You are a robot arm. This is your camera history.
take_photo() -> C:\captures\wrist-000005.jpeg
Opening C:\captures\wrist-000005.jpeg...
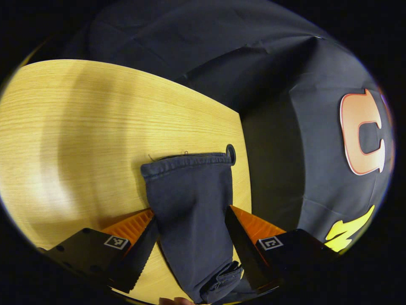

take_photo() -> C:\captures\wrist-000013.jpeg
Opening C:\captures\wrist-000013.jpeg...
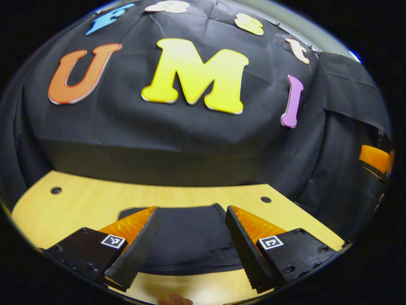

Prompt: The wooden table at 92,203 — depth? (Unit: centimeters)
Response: 29.5

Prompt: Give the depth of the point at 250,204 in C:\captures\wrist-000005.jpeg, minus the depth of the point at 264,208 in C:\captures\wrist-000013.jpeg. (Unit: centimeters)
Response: -7.0

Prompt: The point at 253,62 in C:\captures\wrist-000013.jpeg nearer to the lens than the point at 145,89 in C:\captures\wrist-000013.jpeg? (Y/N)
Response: N

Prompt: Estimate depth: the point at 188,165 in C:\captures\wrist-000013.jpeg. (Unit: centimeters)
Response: 45.4

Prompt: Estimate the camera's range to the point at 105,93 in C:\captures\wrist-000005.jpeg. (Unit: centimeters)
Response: 10.2

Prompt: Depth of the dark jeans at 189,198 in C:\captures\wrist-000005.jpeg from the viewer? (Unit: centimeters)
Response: 16.2

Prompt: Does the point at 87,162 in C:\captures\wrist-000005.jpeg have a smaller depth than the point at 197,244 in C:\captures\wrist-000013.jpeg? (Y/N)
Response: Y

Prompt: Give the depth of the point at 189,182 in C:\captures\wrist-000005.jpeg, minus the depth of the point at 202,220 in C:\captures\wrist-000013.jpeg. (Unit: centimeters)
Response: -20.4

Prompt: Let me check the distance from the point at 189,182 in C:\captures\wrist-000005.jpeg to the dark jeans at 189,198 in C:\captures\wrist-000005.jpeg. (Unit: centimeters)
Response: 2.4

